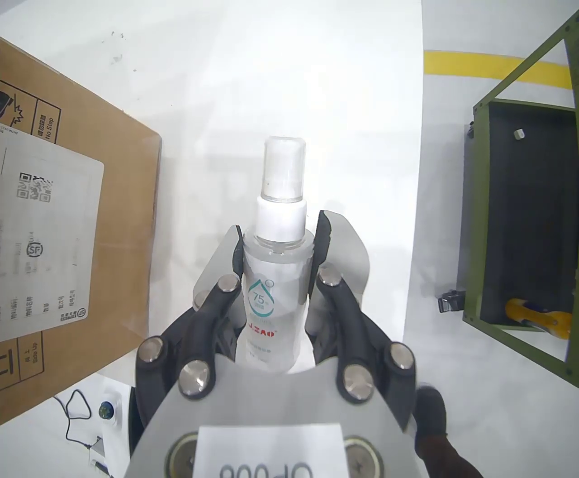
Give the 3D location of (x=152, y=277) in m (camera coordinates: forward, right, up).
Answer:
(0.244, -0.146, -0.050)

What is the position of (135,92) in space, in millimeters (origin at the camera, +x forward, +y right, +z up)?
(247, -173, 169)

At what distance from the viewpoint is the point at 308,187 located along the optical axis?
0.678 ft

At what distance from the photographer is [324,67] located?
0.665 feet

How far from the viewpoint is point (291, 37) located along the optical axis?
20.9 cm

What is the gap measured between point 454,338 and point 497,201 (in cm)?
47.7

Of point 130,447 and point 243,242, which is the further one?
point 130,447

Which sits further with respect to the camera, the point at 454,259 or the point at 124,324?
the point at 454,259

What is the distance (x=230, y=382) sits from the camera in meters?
0.058

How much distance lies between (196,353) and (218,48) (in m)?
0.291

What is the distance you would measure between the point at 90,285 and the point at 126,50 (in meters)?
0.284

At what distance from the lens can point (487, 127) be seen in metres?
0.566

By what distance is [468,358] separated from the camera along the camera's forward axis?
70.4 cm

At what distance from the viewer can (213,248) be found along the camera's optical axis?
22.7cm

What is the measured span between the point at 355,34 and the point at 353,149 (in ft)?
0.382

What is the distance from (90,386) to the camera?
37.56 inches

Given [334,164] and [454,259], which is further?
[454,259]
